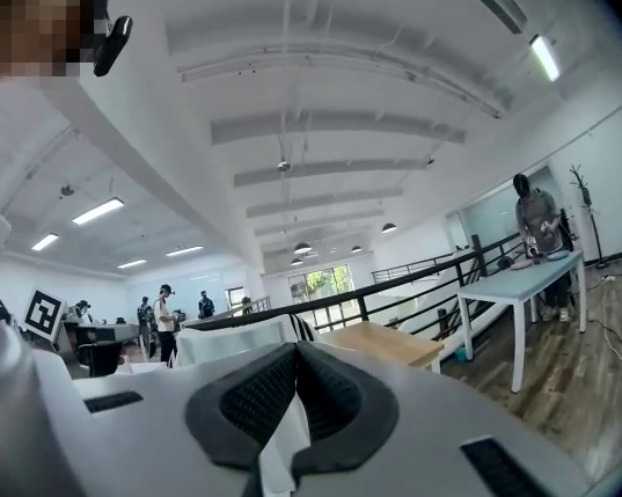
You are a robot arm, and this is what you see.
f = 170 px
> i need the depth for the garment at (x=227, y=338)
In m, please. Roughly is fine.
Roughly 0.32 meters from the viewpoint.
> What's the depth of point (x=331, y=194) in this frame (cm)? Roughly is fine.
I'd say 548 centimeters.
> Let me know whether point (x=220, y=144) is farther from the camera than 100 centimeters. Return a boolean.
True
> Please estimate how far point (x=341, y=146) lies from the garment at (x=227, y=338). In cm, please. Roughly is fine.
Estimated: 399 centimeters.
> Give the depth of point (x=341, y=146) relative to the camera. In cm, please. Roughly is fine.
Around 344 centimeters.
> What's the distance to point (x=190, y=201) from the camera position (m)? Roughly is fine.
Roughly 1.54 meters from the viewpoint.
